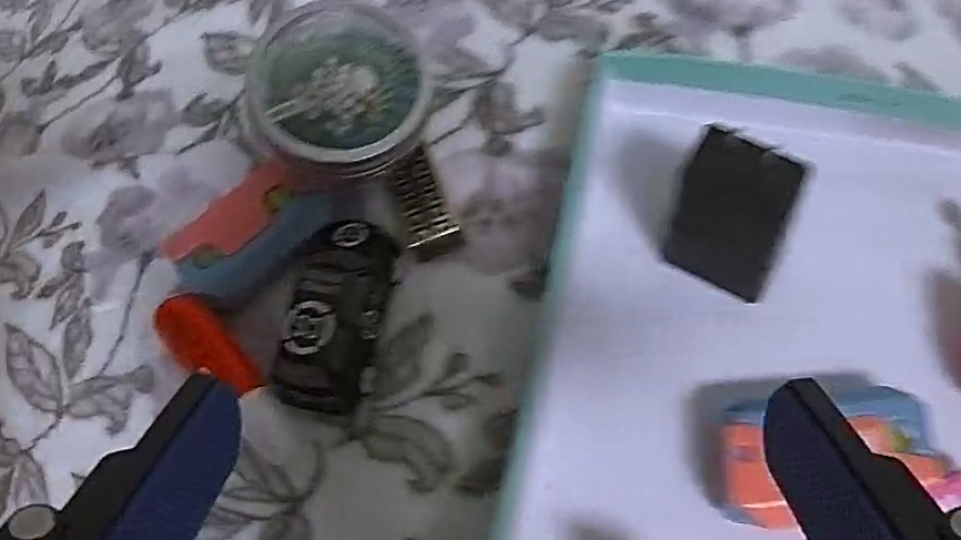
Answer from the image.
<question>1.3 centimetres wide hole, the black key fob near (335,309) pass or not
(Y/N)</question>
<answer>N</answer>
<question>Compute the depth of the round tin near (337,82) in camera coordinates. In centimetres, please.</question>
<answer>24.7 centimetres</answer>
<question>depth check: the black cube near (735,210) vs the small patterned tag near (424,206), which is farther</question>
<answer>the small patterned tag</answer>
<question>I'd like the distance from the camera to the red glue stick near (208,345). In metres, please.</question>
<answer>0.222 metres</answer>
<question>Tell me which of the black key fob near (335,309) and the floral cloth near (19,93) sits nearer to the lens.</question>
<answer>the black key fob</answer>
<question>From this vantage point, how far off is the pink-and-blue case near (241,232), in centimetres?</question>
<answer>25.0 centimetres</answer>
